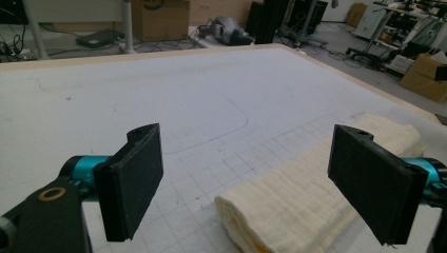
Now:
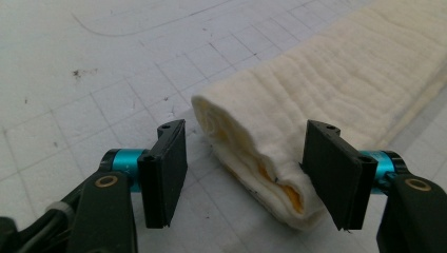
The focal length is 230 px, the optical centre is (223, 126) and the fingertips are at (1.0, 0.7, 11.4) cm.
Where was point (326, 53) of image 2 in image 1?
[295, 170]
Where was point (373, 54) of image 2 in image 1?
[325, 172]
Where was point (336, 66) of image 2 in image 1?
[302, 178]
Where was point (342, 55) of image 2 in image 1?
[305, 171]
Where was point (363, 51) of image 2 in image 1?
[318, 169]
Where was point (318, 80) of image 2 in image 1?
[292, 185]
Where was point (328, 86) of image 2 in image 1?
[298, 188]
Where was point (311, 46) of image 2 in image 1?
[286, 167]
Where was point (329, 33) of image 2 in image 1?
[297, 158]
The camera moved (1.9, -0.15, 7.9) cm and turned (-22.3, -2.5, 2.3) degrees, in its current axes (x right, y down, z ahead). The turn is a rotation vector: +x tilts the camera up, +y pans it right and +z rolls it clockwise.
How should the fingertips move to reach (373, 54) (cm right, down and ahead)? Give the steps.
In image 1: (325, 172)
Lens distortion: small
Corrected for the turn = (325, 172) rotated by (22.3, 2.5, -2.3) degrees = (338, 77)
Disparity in x = 338 − 373 = -35 px
Pixels from centre = 338 − 223 = 115 px
Depth = (focal length × move right − pixels from centre × move ahead) / disparity = (230 × 1.9 − 115 × 7.9) / (-35) = (437 − 908.5) / (-35) = -471.5 / (-35) = 13.5 cm
Right of the camera = (x − centre x) × depth / focal length = (373 − 223) × 13.5 / 230 = 8.8 cm
Down from the camera = (y − centre y) × depth / focal length = (54 − 126) × 13.5 / 230 = -4.2 cm
From the fingertips = (right, down, depth) − fingertips = (8.8, -4.2, 13.5) − (1.0, 0.7, 11.4) = (7.8, -4.9, 2.1) cm
If I closed now, would that point be between the fingertips? no
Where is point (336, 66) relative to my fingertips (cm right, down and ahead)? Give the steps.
In image 1: (302, 178)
Lens distortion: small, but the shift is too small to rely on once the turn is undone
Estimated depth ≈ 12.5 cm
Right of the camera = (x − centre x) × depth / focal length = (336 − 223) × 12.5 / 230 = 6.1 cm
Down from the camera = (y − centre y) × depth / focal length = (66 − 126) × 12.5 / 230 = -3.3 cm
From the fingertips = (right, down, depth) − fingertips = (6.1, -3.3, 12.5) − (1.0, 0.7, 11.4) = (5.1, -4.0, 1.1) cm
If I closed now, would that point be between the fingertips? no
